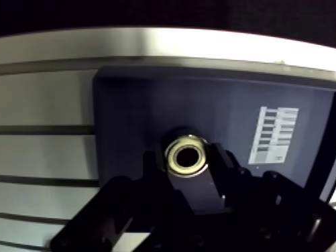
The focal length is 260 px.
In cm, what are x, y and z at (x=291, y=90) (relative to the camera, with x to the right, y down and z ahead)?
(9.5, -2.7, 18.0)

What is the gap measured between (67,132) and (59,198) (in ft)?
0.219

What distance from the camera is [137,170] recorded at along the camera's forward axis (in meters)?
0.194

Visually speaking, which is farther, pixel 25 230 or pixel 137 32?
pixel 25 230

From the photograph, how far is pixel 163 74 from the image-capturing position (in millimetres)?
148

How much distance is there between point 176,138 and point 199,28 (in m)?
0.076

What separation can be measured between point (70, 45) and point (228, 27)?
0.355 ft

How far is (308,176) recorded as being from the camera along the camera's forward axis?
21.9cm

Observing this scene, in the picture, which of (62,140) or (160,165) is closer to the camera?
(160,165)

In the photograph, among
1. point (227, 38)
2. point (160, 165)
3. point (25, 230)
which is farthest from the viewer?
point (25, 230)

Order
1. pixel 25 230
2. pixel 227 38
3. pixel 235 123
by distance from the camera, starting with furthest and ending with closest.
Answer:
pixel 25 230 > pixel 235 123 > pixel 227 38

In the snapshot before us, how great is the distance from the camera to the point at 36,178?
201 mm

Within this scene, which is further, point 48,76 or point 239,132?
point 239,132

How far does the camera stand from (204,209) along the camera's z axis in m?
0.220

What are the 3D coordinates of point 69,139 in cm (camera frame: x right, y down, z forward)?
(-7.4, 1.0, 18.5)

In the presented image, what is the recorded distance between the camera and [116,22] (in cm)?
15.6

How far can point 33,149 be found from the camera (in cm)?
18.6

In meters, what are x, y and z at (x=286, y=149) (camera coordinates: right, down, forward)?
(0.101, 0.019, 0.202)

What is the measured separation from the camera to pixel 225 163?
15.0cm

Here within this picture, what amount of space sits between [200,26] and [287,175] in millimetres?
150

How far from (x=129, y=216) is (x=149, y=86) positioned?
0.278ft

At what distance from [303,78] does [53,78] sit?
0.606 feet

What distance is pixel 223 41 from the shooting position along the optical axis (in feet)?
0.547
